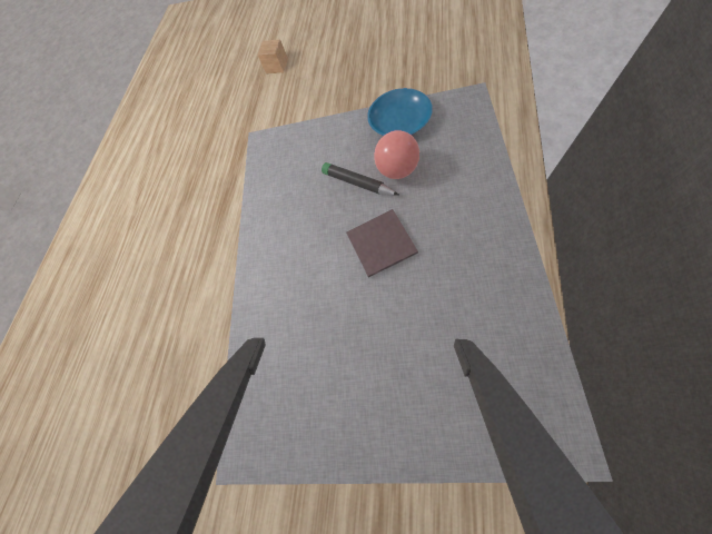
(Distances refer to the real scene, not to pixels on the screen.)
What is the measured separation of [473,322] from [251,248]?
29.1 centimetres

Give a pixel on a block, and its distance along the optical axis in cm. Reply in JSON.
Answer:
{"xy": [273, 56], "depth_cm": 47.4}

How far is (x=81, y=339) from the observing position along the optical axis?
0.388m

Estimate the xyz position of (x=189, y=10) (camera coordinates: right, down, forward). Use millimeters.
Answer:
(-371, -572, 635)

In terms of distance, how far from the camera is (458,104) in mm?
405

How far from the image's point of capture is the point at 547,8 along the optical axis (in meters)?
1.555

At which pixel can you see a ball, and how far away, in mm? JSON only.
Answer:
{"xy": [396, 155], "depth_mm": 333}

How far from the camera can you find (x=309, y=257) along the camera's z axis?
0.365 meters

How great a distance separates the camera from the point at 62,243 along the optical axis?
1.506 feet

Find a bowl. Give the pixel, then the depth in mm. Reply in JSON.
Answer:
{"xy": [399, 111], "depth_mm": 415}

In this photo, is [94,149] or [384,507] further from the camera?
[94,149]

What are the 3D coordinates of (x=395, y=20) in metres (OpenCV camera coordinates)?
(0.068, -0.426, 0.492)

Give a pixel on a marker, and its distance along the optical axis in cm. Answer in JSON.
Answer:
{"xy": [356, 179], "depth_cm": 37.5}

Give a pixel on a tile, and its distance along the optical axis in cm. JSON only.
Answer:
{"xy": [382, 243], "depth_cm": 34.6}

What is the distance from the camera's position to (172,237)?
1.377 ft

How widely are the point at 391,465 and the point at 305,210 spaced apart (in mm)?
310

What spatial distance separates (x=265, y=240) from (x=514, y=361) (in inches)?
12.83

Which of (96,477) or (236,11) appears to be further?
(236,11)

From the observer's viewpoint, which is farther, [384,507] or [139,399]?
[139,399]

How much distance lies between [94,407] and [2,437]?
0.132 m

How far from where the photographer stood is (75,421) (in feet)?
1.146

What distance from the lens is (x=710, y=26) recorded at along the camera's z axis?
1.611 ft
